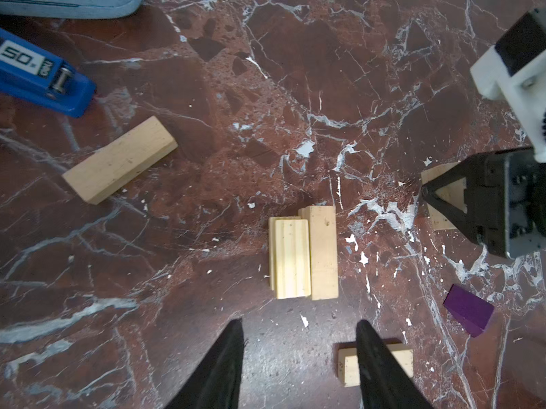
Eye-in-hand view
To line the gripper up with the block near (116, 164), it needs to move 14 cm to the left.
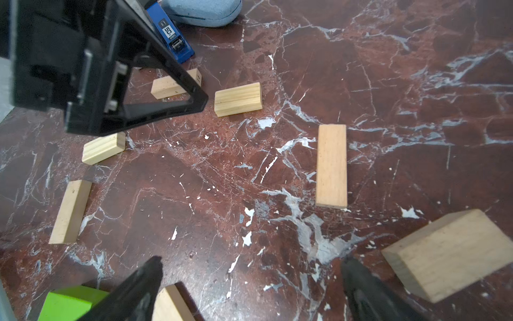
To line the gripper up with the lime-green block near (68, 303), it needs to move 17 cm to the left.
